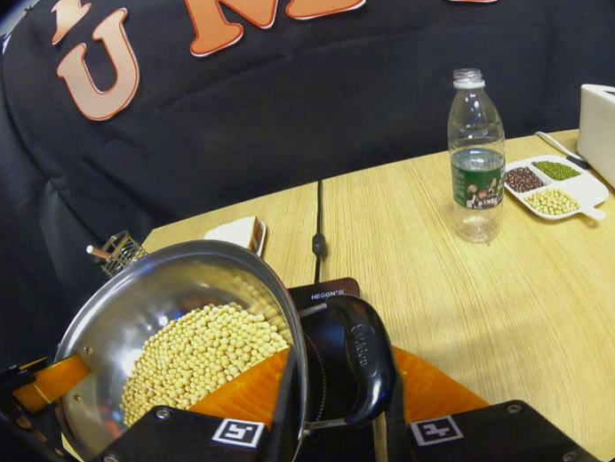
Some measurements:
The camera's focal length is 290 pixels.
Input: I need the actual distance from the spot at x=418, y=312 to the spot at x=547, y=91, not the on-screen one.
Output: I'd say 0.65 m.
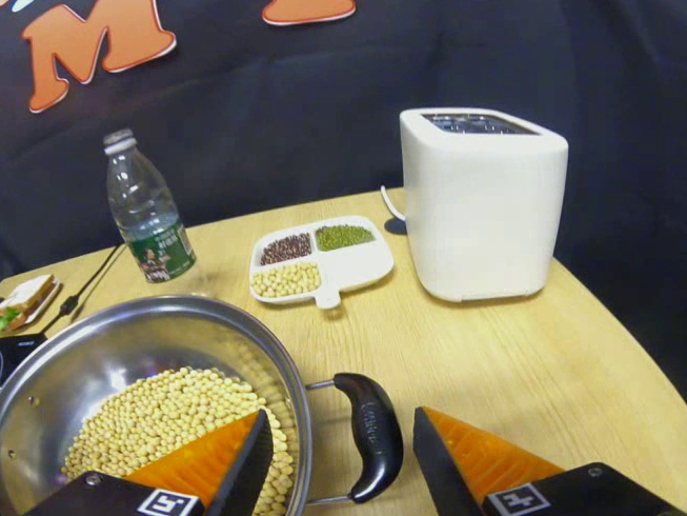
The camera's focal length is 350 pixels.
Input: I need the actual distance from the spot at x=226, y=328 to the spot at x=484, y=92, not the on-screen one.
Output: I'd say 0.62 m.
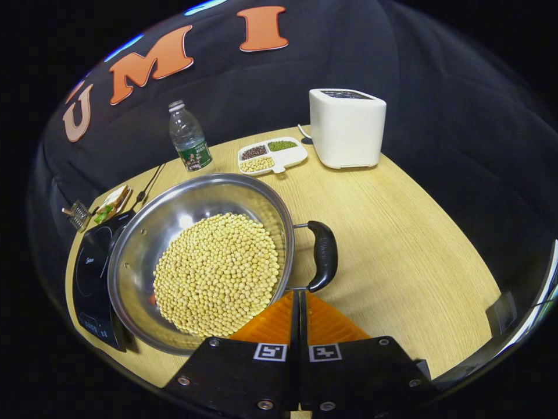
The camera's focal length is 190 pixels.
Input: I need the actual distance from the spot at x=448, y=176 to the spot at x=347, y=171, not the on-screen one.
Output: I'd say 0.53 m.
